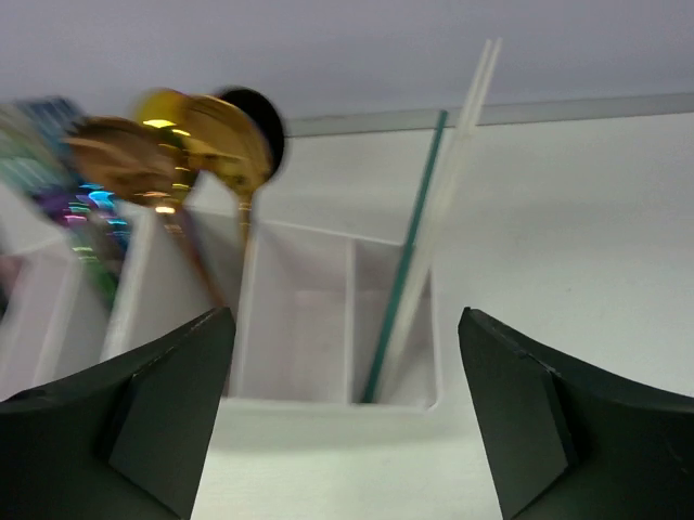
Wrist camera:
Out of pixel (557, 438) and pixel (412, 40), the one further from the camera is pixel (412, 40).
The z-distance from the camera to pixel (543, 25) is 314mm.
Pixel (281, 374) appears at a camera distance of 290mm.
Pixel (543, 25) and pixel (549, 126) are 89mm apart.
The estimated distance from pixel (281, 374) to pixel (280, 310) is 67mm.
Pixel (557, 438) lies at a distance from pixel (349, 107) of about 365mm.
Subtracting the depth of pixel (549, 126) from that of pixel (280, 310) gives -131mm.
